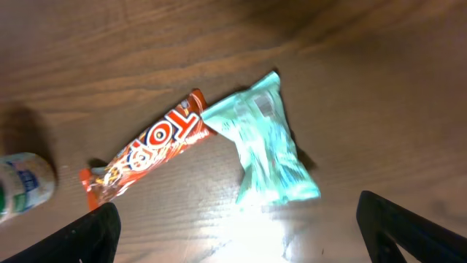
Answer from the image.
Operator: If the bottle at pixel (26,172) and the pale green packet at pixel (245,117) were packed into a tray keeping their left-to-right order from the photo, which end would the bottle at pixel (26,172) go in, right or left?
1) left
2) right
Robot: 1) left
Operator: If the photo were rotated 90 degrees counterclockwise, would the bottle at pixel (26,172) appear above or below the pale green packet at pixel (245,117)?
1) below
2) above
Robot: 1) below
Operator: If rows were numbered upward starting from the bottom edge, which of the pale green packet at pixel (245,117) or the bottle at pixel (26,172) would be in a lower-numbered row?
1) the bottle
2) the pale green packet
Robot: 1) the bottle
Operator: If you pan a magnifier downward starting at the photo's top edge, which of the bottle at pixel (26,172) or the pale green packet at pixel (245,117) does it pass over first?
1) the bottle
2) the pale green packet
Robot: 2) the pale green packet
